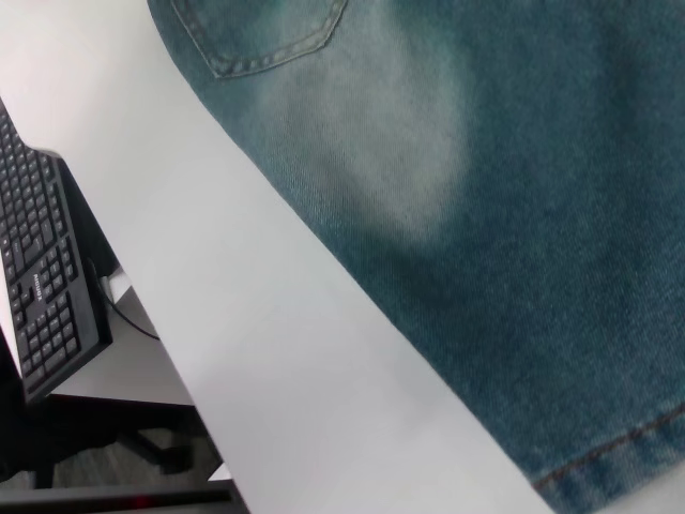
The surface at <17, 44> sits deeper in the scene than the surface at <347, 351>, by 0.244 metres.
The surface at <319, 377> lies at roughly 0.274 metres from the camera.
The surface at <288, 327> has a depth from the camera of 0.289 metres.
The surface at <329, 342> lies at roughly 0.276 metres from the camera.
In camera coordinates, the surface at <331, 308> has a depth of 0.279 metres.
